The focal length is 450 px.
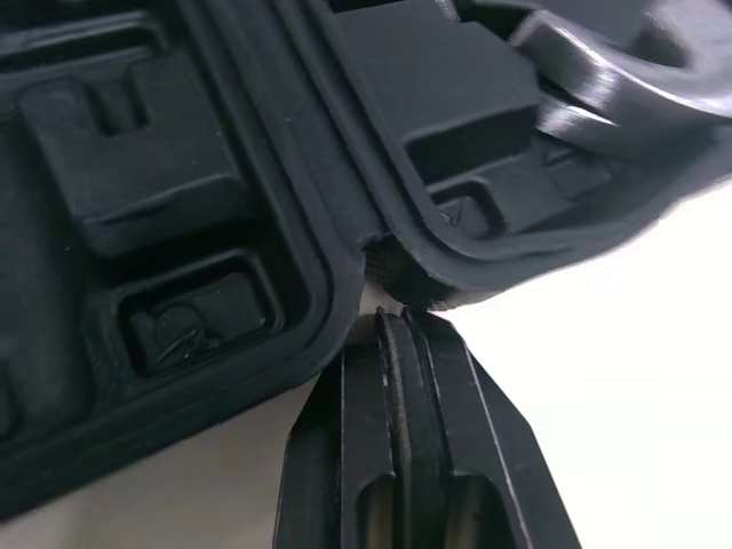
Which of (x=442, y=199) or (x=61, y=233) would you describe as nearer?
(x=61, y=233)

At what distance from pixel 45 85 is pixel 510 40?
0.305ft

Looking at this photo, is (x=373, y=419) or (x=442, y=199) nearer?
(x=373, y=419)

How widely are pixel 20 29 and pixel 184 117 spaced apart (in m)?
0.038

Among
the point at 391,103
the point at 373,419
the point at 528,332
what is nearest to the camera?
the point at 373,419

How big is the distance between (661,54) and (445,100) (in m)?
0.061

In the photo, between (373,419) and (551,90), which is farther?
(551,90)

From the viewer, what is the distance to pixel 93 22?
0.276 ft

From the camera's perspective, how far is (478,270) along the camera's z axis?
2.89 inches

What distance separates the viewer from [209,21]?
81mm

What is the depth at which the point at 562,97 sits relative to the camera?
101 mm

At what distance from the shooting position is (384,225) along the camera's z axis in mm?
73

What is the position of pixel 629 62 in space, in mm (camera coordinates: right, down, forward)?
(59, -48, 99)

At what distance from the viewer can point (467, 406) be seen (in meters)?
0.063

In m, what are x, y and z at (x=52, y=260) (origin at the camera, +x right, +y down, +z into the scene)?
(-0.052, -0.003, 0.073)

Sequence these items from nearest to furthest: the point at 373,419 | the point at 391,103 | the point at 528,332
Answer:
the point at 373,419, the point at 391,103, the point at 528,332

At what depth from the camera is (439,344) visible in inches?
3.04

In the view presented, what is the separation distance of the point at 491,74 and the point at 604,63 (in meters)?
0.027

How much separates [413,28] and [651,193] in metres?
0.062

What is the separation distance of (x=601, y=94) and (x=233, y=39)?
0.079 m

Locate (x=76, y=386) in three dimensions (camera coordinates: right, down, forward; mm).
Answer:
(-46, 17, 70)

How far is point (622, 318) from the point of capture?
11.5 centimetres

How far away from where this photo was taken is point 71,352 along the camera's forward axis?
0.235 feet
